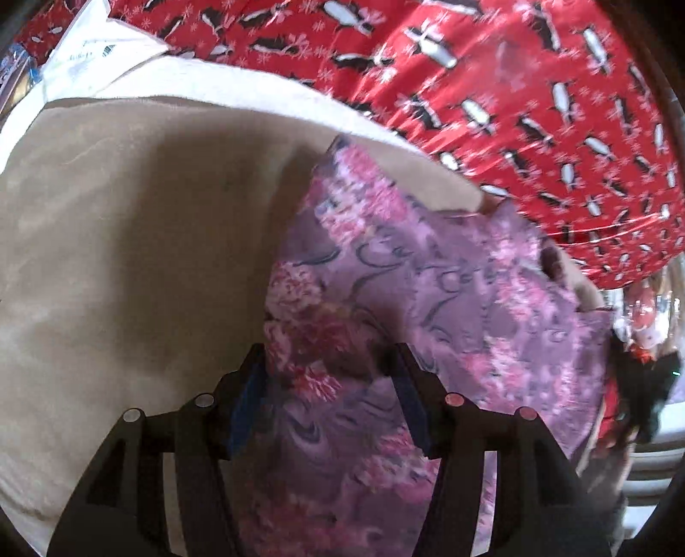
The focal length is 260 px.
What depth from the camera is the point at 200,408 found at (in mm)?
69

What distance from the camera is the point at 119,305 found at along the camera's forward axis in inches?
4.04

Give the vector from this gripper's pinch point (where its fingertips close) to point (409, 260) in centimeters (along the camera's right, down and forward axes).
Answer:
(4.2, -4.6, 0.6)

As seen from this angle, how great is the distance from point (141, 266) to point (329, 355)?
0.104 meters

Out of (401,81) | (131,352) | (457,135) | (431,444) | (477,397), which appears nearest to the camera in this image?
(431,444)

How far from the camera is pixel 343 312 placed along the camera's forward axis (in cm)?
11.7

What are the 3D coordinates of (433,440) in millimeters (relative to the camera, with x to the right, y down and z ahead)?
(31, 48, 65)

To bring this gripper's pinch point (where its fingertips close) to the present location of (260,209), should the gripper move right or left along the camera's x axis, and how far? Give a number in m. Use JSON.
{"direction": "left", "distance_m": 0.038}

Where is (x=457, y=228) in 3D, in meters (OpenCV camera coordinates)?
(0.083, -0.034, 0.159)

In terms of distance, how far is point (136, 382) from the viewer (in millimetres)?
99

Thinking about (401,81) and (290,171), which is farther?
(401,81)

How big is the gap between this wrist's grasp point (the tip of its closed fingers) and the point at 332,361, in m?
0.020

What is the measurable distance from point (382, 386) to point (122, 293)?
0.453 feet

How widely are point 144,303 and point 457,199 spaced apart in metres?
0.221

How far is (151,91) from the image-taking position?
0.160 metres

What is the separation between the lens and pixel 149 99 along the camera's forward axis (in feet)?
0.415

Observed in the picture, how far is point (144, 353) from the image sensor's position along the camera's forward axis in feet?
0.339

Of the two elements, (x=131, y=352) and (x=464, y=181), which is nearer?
(x=131, y=352)

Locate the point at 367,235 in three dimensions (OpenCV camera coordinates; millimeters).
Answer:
(17, -22, 127)

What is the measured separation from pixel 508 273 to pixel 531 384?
0.324 feet

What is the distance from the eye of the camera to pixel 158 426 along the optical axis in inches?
2.44

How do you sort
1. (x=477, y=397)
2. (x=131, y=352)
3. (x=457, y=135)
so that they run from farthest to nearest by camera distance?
(x=457, y=135), (x=477, y=397), (x=131, y=352)

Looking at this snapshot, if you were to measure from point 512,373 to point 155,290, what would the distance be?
23.6 centimetres

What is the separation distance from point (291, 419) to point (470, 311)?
0.402 feet

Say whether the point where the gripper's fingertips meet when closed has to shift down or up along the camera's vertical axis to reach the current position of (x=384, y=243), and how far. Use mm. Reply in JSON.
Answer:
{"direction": "up", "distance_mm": 53}

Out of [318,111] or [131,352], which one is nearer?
[131,352]

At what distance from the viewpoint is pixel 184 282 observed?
11.6cm
